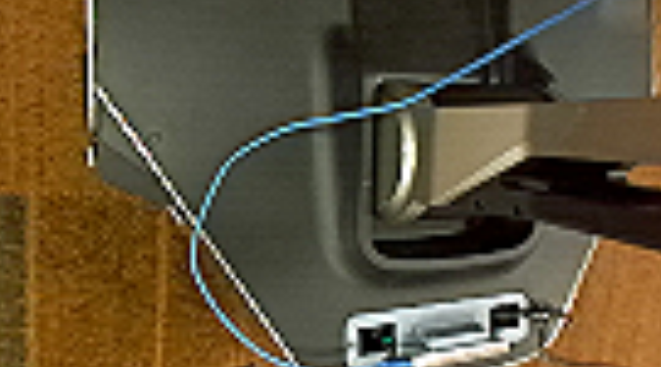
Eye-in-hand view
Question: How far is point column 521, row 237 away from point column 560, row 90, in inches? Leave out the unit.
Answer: 7.3

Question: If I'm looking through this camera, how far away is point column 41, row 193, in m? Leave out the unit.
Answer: 0.617

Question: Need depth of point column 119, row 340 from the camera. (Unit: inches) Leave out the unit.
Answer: 26.4

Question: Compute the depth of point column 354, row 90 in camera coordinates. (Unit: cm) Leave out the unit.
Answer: 42.0

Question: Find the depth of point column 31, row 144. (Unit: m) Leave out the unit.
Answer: 0.608

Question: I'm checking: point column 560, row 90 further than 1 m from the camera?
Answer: no

